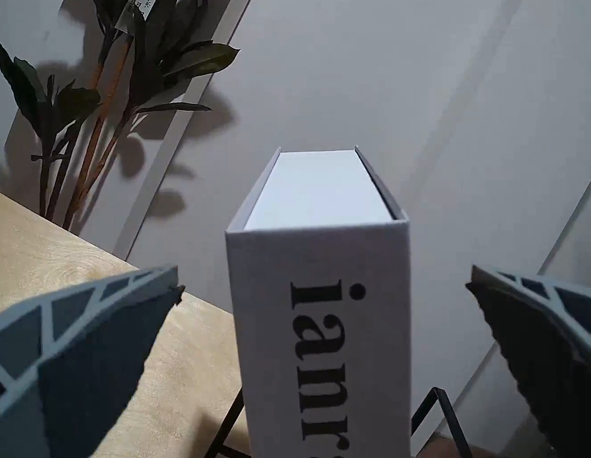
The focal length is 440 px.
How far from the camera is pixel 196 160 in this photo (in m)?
1.57

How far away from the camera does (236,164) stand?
1.55 meters

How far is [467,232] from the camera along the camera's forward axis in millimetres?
1378

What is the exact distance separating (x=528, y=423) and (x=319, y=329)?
2.10 m

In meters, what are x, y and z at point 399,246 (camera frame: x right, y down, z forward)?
(0.025, 0.005, 0.106)

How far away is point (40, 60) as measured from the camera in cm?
130.2

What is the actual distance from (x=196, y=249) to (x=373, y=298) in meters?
1.60

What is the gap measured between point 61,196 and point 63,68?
40.7cm

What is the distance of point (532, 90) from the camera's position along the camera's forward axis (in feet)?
4.03

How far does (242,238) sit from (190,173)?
1532 millimetres

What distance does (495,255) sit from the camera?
1.39 metres

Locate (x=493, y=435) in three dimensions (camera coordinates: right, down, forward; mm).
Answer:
(826, 899, 1810)

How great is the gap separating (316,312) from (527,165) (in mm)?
1408

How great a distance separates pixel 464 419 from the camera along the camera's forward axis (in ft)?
5.88

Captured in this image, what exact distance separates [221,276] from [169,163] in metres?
0.46

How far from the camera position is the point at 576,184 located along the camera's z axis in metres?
1.30

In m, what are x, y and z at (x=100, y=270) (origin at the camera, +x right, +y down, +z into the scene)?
(-0.201, 0.045, 0.459)

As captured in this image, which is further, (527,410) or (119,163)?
(527,410)

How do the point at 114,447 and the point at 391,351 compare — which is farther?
the point at 114,447

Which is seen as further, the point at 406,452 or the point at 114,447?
the point at 114,447

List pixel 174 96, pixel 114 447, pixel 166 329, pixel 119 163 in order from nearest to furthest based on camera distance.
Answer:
pixel 114 447, pixel 166 329, pixel 174 96, pixel 119 163

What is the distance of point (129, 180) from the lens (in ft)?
4.62

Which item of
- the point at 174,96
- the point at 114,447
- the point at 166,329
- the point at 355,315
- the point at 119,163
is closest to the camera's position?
the point at 355,315
